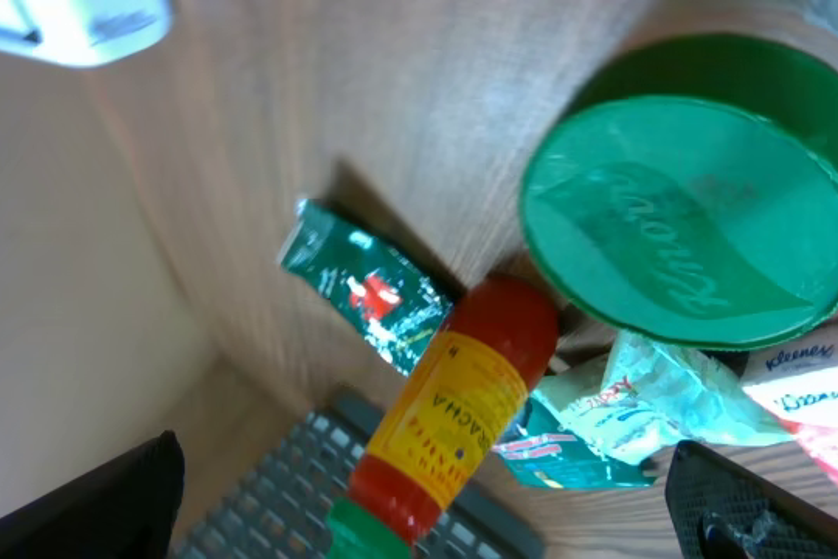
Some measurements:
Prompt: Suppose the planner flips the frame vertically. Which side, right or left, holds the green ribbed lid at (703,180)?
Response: Right

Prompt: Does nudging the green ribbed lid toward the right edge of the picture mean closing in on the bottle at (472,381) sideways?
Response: No

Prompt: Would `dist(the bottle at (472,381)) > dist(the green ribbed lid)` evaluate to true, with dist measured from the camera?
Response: Yes

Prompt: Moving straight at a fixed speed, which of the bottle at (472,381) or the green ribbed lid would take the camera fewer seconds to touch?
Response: The green ribbed lid

